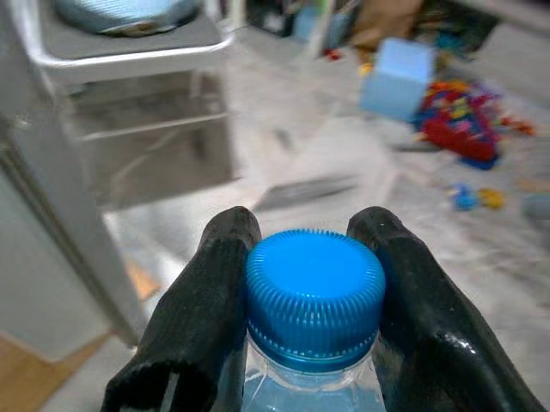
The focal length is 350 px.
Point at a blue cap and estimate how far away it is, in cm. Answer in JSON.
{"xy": [315, 283], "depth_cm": 6.6}
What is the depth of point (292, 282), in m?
0.07
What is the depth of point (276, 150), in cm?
108.3
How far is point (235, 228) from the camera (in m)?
0.08
